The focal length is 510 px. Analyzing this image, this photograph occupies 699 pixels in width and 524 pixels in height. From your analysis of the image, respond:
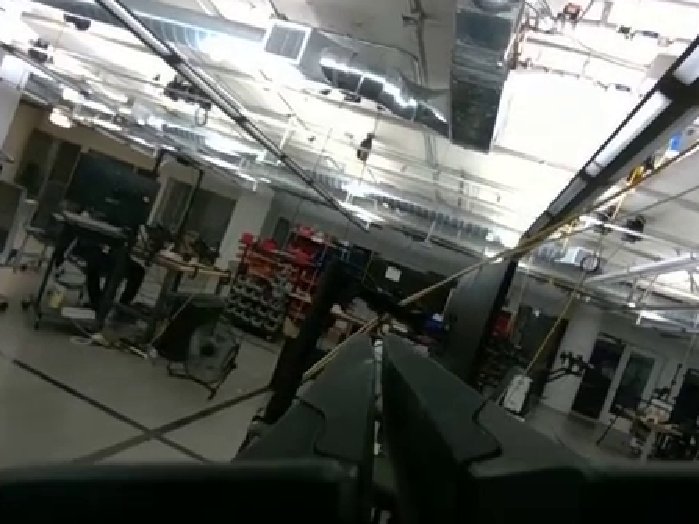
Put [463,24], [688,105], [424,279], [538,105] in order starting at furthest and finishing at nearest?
[424,279] > [538,105] > [463,24] > [688,105]

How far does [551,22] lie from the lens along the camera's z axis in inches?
102.60

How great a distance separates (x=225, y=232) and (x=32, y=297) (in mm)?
1749

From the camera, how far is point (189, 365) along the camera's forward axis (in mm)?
3872

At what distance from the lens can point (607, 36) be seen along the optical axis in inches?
100.65

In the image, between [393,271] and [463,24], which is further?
[393,271]

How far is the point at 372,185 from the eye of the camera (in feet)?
16.193

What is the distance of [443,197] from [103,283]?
3110 millimetres

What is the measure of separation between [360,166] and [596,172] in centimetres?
254.3

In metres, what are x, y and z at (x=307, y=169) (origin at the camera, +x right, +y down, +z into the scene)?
(-0.418, -0.904, 4.977)

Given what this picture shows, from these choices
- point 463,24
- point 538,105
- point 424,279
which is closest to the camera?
point 463,24

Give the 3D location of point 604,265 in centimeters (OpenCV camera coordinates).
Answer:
(232.1, 2.9, 467.8)

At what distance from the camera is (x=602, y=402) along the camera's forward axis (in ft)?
15.014

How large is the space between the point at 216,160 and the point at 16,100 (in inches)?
76.45

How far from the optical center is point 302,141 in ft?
16.268

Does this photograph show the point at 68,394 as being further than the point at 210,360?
No

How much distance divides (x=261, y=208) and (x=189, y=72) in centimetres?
137.5

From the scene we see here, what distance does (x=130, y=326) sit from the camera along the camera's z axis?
410.2 cm

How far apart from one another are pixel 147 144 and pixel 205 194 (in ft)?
2.477

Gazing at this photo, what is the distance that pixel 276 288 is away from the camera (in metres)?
4.789

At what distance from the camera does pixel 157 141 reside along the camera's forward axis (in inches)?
193.68

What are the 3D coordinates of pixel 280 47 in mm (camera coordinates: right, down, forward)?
(-461, -1429, 3375)

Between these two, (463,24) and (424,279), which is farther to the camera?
(424,279)
